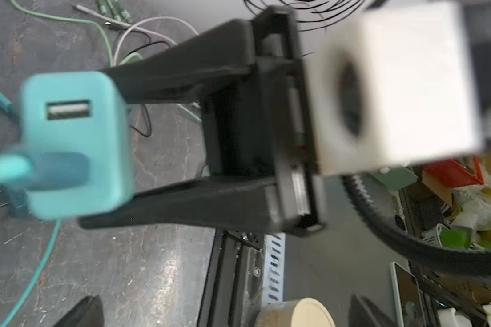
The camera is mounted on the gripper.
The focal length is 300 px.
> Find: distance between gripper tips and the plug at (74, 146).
~6.6 cm
